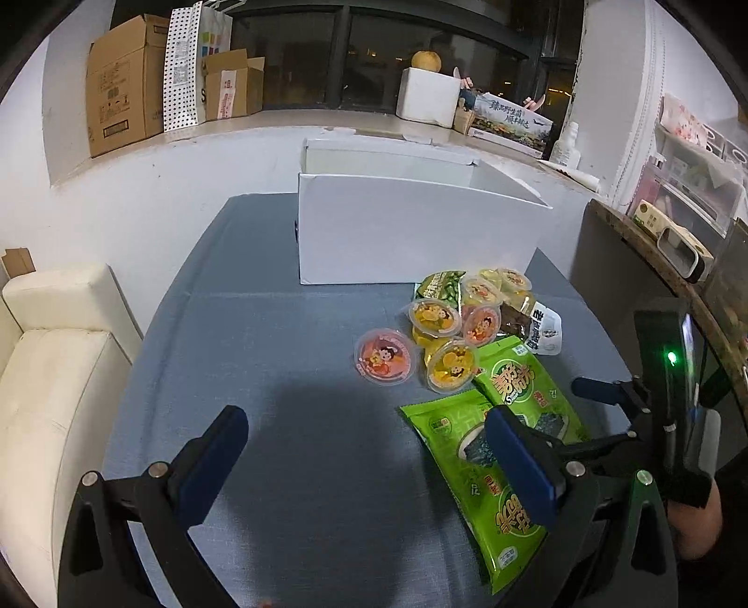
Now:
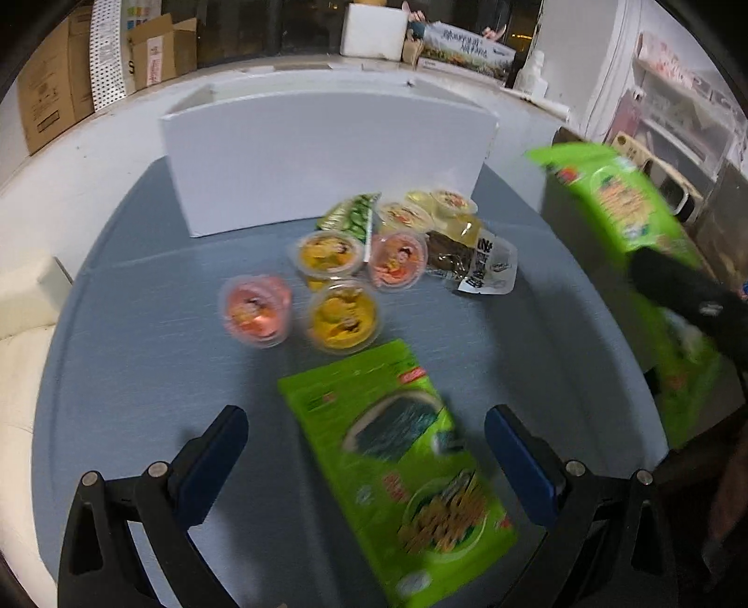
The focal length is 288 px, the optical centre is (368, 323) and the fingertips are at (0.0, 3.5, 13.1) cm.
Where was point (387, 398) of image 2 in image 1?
[482, 424]
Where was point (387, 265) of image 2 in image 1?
[475, 330]
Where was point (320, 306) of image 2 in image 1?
[441, 357]
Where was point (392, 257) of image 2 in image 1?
[479, 325]
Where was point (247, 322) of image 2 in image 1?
[378, 365]
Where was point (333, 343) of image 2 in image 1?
[441, 385]
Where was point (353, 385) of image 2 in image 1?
[459, 415]
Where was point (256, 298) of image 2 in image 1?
[392, 347]
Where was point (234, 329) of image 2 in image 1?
[364, 368]
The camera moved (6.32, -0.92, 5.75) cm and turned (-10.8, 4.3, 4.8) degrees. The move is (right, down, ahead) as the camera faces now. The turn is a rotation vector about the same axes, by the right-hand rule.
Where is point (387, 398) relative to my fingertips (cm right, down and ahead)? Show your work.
Same point in image 1: (482, 424)
Lens distortion: too large to triangulate
Estimated depth ≈ 14.5 cm
Right of the camera = (x - centre x) × depth / focal length = (387 - 368) × 14.5 / 288 = 1.0 cm
Down from the camera = (y - centre y) × depth / focal length = (398 - 323) × 14.5 / 288 = 3.8 cm
Offset = (right, down, depth) - fingertips = (1.0, 3.8, 14.5) - (0.0, 3.5, 13.1) = (1.0, 0.3, 1.4) cm
Between the fingers? maybe
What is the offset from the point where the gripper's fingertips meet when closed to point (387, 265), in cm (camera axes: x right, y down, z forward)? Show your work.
Same point in image 1: (475, 330)
Lens distortion: too large to triangulate
Estimated depth ≈ 19.3 cm
Right of the camera = (x - centre x) × depth / focal length = (387 - 368) × 19.3 / 288 = 1.3 cm
Down from the camera = (y - centre y) × depth / focal length = (265 - 323) × 19.3 / 288 = -3.9 cm
Offset = (right, down, depth) - fingertips = (1.3, -3.9, 19.3) - (0.0, 3.5, 13.1) = (1.3, -7.4, 6.2) cm
Between the fingers? no
